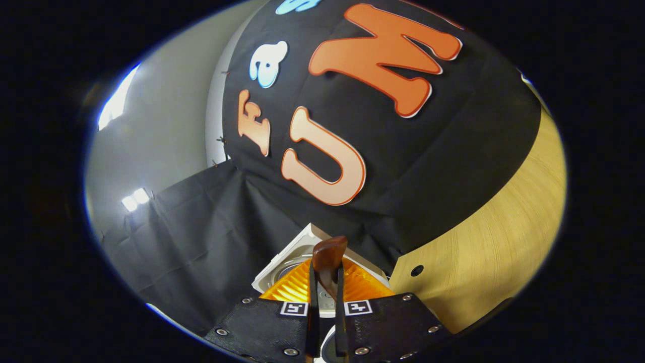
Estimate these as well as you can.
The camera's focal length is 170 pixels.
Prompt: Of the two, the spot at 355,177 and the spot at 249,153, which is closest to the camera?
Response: The spot at 355,177.

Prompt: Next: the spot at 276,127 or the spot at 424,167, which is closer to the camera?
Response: The spot at 424,167.

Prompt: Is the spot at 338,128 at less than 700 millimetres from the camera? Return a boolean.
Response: True

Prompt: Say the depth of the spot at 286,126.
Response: 552 millimetres.

